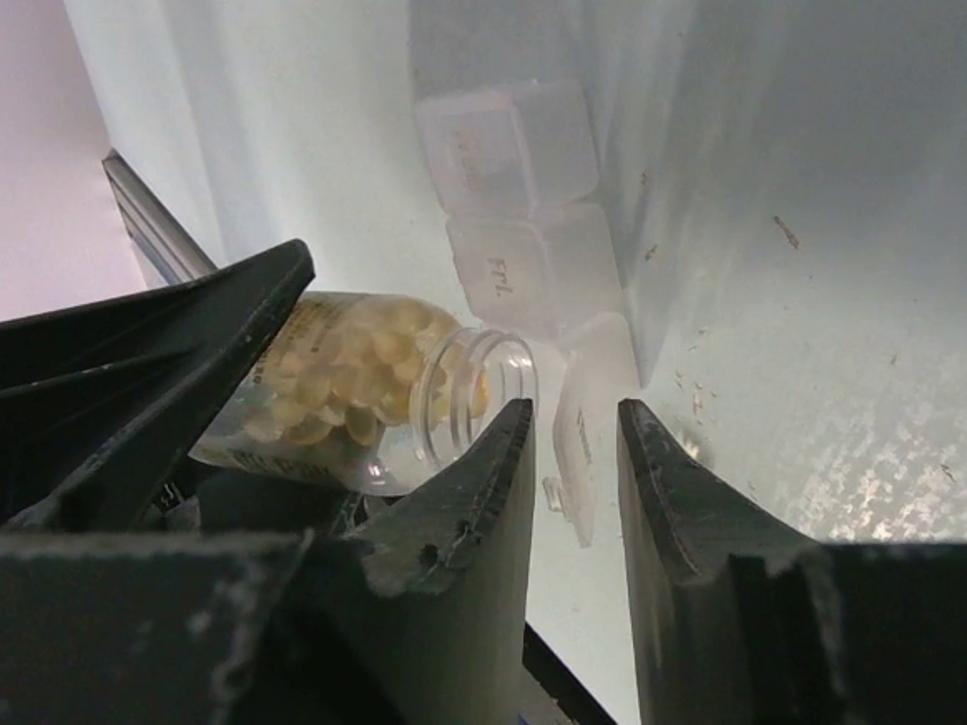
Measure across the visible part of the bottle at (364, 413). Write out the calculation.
True size: about 4.8 cm
Edge pixels: (351, 487), (387, 296)
Size in pixels = sqrt((387 - 351)^2 + (487 - 296)^2) = 194 px
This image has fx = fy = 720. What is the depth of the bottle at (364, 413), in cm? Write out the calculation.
Distance = focal length * true size / size in pixels = 720 * 4.8 / 194 = 17.8 cm
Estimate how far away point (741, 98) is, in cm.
13.2
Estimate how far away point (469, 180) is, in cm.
16.5
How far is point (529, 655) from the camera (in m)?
0.337
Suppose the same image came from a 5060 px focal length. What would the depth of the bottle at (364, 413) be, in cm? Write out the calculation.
Distance = focal length * true size / size in pixels = 5060 * 4.8 / 194 = 125.2 cm
